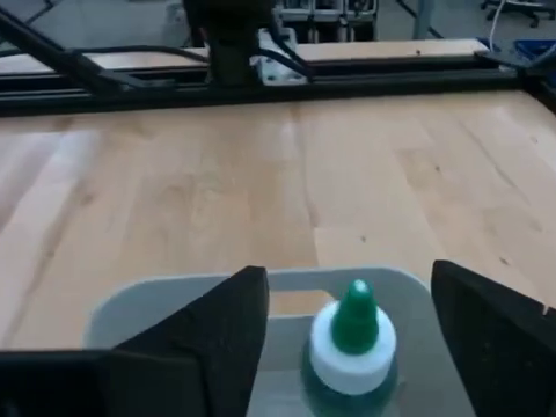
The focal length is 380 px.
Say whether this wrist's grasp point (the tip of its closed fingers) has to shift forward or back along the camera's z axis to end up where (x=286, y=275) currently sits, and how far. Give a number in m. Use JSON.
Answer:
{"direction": "forward", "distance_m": 0.050}

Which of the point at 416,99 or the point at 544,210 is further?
the point at 416,99

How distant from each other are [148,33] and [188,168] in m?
2.91

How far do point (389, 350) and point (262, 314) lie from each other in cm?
4.2

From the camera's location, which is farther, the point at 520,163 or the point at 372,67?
the point at 372,67

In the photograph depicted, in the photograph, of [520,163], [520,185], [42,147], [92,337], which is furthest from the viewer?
[42,147]

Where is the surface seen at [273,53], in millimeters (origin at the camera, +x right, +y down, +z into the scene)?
(-4, -179, 436)

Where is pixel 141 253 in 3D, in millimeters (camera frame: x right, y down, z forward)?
(-97, 32, 281)

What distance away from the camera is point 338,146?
0.37 meters

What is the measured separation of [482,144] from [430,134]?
0.05 m

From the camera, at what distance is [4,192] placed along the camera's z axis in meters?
0.34

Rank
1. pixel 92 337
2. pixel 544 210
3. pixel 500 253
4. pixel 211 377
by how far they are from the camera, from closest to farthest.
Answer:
pixel 211 377 < pixel 92 337 < pixel 500 253 < pixel 544 210

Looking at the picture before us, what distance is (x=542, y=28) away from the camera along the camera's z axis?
109.25 inches

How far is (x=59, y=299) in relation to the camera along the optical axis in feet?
0.84

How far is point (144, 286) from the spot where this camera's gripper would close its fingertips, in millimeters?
91

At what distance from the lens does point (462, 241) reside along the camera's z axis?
26.8 cm

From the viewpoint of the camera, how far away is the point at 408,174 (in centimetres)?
33.0

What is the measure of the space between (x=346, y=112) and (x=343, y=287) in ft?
0.98

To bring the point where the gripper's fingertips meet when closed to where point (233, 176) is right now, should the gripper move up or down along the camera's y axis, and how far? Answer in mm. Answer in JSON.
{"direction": "up", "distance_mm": 48}

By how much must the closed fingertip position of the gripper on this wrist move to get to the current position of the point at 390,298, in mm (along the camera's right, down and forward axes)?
(27, 19, 49)

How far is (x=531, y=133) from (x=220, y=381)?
0.42 m

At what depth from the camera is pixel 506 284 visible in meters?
0.24

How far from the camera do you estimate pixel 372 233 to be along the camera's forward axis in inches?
11.04

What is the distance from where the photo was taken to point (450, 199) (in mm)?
302

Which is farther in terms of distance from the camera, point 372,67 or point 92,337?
point 372,67

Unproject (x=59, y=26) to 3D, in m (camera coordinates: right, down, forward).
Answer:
(-1.665, -1.403, 3.046)

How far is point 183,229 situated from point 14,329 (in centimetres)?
11.8
